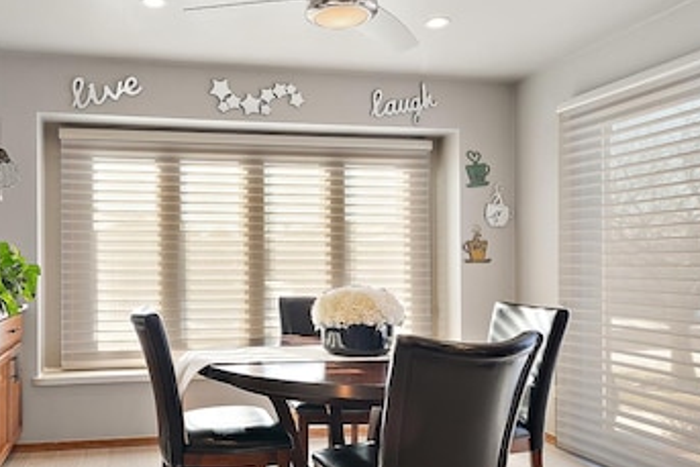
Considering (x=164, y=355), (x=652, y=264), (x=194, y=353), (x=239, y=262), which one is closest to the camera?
(x=164, y=355)

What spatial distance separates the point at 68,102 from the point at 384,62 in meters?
2.06

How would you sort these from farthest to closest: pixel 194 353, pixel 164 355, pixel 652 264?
pixel 652 264, pixel 194 353, pixel 164 355

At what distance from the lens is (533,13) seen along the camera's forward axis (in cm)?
363

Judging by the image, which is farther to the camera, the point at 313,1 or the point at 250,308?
the point at 250,308

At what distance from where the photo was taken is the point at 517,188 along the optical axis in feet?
16.1

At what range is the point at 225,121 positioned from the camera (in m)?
4.20

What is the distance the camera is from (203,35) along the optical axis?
3584 millimetres

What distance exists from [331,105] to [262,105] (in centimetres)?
49

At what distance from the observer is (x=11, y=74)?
370 cm

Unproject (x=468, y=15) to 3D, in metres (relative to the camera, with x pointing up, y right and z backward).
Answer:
(1.16, 0.60, -3.59)

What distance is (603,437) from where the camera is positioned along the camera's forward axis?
4022 mm

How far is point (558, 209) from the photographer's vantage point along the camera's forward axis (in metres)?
4.45

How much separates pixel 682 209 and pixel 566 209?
86 cm

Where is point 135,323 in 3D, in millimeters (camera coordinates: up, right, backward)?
(-366, -873, -2465)

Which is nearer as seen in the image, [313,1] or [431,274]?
[313,1]

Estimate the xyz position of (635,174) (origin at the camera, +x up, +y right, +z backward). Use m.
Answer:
(0.32, 1.54, -3.86)

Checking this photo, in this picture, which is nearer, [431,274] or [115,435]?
[115,435]

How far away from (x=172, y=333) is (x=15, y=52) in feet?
6.88

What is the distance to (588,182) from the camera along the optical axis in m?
4.22

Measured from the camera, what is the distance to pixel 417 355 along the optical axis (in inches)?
74.9

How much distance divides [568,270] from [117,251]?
2945 mm

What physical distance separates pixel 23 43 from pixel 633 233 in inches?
146
